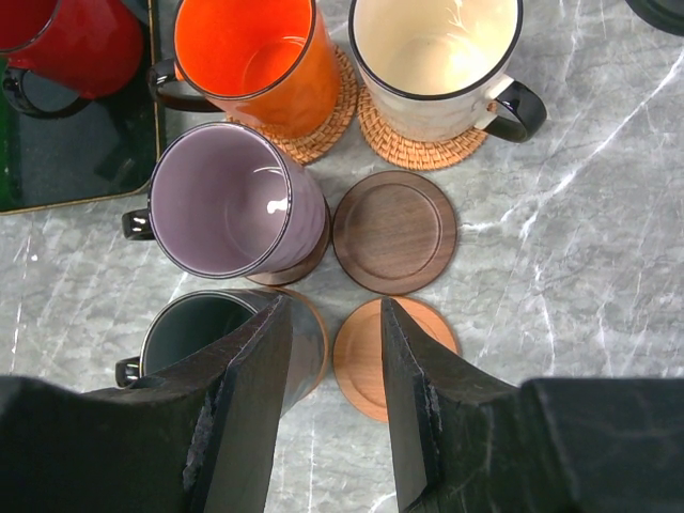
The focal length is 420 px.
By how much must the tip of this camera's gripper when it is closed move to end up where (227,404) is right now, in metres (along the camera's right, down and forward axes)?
(-0.017, 0.008, -0.074)

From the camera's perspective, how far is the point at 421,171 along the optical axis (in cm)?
30.6

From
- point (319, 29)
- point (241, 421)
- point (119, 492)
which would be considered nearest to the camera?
point (119, 492)

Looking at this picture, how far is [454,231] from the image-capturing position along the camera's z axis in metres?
0.29

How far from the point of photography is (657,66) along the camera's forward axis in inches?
10.96

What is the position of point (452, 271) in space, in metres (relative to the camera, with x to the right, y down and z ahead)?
(0.073, 0.013, 0.299)

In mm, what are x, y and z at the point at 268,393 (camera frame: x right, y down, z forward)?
(-21, 36, 110)

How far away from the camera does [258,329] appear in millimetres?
110

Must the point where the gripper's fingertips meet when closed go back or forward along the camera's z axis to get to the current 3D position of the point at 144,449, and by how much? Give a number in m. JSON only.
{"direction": "back", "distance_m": 0.097}

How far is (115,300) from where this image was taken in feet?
1.16

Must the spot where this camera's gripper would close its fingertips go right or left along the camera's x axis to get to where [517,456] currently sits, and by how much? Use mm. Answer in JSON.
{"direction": "right", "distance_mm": 19}

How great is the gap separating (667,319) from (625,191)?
0.286 ft

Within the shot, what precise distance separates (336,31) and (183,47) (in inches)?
4.96

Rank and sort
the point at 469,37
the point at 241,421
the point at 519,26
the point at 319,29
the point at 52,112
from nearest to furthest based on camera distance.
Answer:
the point at 241,421, the point at 519,26, the point at 319,29, the point at 469,37, the point at 52,112

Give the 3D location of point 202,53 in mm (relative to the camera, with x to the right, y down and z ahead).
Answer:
(-94, -128, 266)

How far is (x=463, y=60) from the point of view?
287 millimetres

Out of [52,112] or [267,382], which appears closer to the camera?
[267,382]

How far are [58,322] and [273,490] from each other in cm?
23.5

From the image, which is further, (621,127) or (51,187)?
(51,187)

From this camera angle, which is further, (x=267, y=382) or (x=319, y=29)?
(x=319, y=29)

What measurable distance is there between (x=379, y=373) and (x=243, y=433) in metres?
0.22

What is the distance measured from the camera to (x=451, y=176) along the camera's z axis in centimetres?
30.2

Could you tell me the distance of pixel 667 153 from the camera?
10.83 inches

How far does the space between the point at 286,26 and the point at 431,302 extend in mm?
223

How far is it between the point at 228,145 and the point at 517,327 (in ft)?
0.74

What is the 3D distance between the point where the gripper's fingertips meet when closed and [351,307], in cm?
16.4

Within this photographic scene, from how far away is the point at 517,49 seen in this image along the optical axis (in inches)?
11.69
